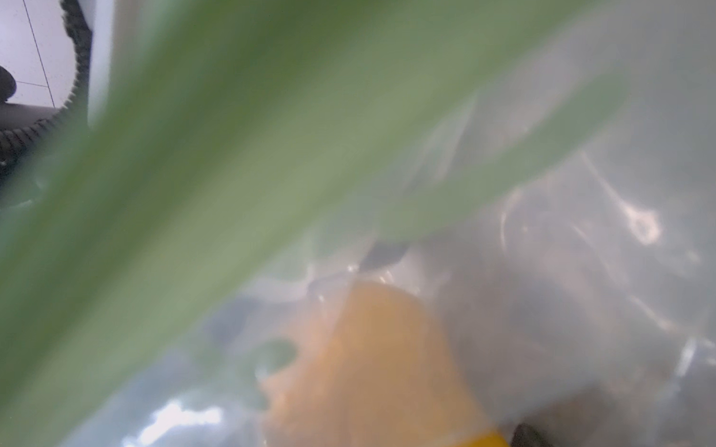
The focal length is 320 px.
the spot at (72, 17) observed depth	115mm
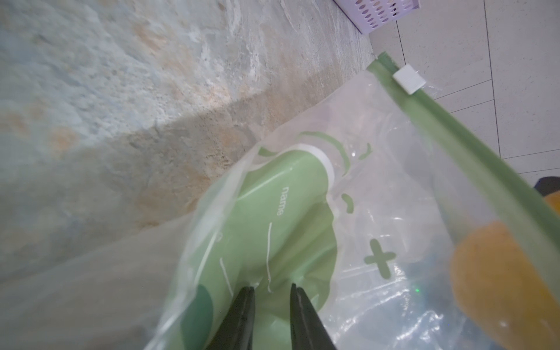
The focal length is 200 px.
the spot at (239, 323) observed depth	69mm
